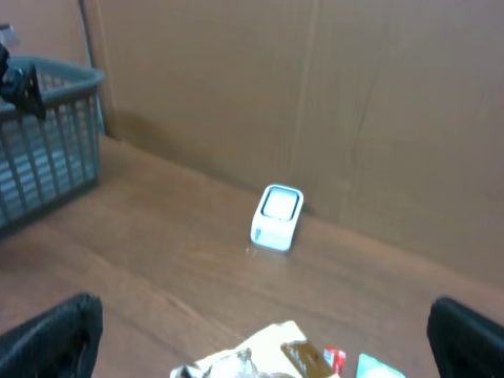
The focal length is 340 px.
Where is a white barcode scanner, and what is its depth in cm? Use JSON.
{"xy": [280, 205], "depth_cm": 74.5}
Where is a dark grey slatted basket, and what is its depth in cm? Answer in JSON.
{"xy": [16, 162], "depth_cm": 64.2}
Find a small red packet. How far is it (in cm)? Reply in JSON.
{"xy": [334, 355], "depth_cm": 53.9}
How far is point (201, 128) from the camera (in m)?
0.936
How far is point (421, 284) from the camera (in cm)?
68.7
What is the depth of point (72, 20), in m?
1.024
